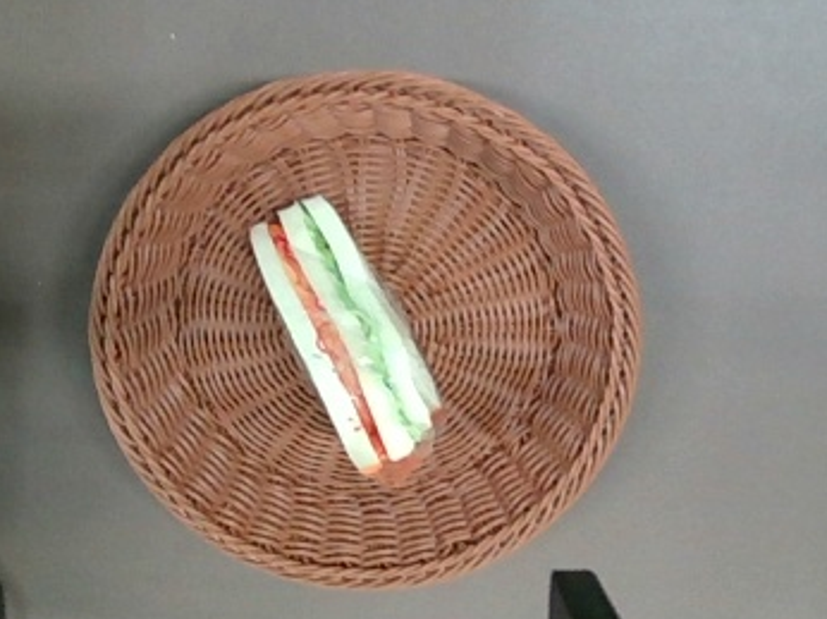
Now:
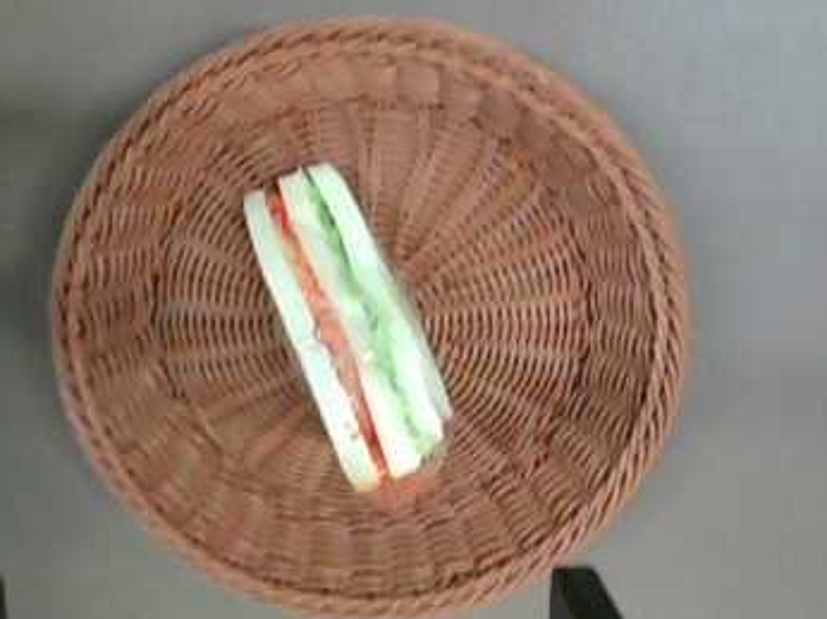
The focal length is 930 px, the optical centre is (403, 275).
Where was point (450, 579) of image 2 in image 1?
[452, 547]
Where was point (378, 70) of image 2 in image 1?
[358, 114]
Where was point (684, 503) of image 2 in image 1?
[656, 468]
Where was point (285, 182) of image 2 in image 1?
[284, 214]
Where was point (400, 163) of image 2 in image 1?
[383, 190]
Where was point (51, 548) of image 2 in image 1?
[101, 544]
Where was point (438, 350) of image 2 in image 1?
[427, 349]
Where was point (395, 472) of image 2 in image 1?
[393, 456]
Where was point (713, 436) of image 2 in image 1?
[676, 408]
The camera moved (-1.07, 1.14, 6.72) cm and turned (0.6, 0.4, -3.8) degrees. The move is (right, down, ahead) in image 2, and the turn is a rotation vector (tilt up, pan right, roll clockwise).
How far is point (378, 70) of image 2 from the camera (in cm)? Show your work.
Match in image 1: (358, 114)
Lens distortion: small
Without the rotation = (358, 114) rotated by (-0.6, -0.4, 3.8) degrees = (362, 121)
Shift in y = 121 - 70 = 51 px
Pixels from centre = 121 - 275 = -154 px
Depth = (focal length * move down - pixels from centre * move ahead) / shift = (930 * 1.14 - (-154) * 6.72) / 51 = (1060.2 - (-1034.88)) / 51 = 2095.08 / 51 = 41.1 cm
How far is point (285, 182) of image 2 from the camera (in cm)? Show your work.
Match in image 1: (284, 214)
Lens distortion: small
Without the rotation = (284, 214) rotated by (-0.6, -0.4, 3.8) degrees = (281, 216)
Shift in y = 216 - 182 = 34 px
Pixels from centre = 216 - 275 = -59 px
Depth = (focal length * move down - pixels from centre * move ahead) / shift = (930 * 1.14 - (-59) * 6.72) / 34 = (1060.2 - (-396.48)) / 34 = 1456.68 / 34 = 42.8 cm
